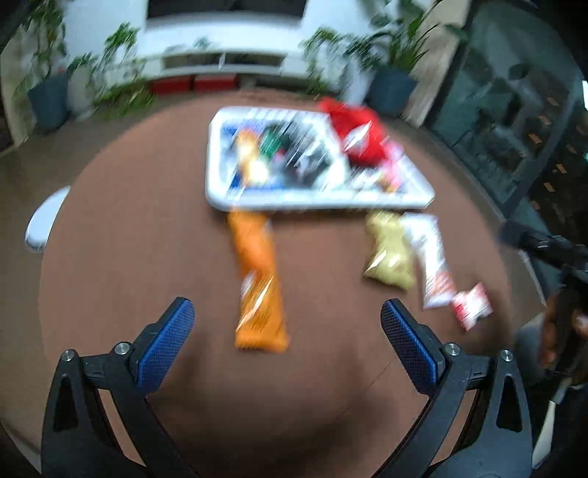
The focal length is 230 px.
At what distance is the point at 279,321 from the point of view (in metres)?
0.196

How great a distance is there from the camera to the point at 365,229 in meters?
0.299

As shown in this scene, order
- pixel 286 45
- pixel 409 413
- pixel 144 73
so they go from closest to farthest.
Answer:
pixel 409 413 < pixel 144 73 < pixel 286 45

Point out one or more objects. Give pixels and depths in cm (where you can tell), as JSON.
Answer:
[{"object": "gold pack", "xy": [390, 254], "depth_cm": 24.7}, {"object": "red bag", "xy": [358, 136], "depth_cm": 29.4}, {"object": "white pack", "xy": [432, 257], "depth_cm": 26.0}, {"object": "brown table", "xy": [129, 221], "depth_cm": 24.1}, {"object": "small red-white pack", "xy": [472, 305]}, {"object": "black pack", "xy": [309, 162], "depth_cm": 28.5}]

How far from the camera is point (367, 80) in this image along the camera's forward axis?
1.682m

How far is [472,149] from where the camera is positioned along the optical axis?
6.129 ft

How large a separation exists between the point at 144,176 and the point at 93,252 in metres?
0.142

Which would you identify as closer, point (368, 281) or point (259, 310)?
point (259, 310)

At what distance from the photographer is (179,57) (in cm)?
129.1

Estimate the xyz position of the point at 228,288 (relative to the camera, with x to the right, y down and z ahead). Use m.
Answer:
(-0.059, 0.053, 0.219)

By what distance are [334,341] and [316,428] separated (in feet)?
0.300

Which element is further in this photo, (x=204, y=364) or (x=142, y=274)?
(x=142, y=274)

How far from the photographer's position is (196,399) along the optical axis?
0.491 feet

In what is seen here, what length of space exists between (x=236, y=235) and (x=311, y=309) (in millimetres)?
109

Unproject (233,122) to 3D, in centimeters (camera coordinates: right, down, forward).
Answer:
(-8.8, -18.8, 33.6)

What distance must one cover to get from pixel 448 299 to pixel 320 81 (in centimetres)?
196.4

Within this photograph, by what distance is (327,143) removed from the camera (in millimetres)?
304

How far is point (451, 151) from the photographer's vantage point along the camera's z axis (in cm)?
206.2
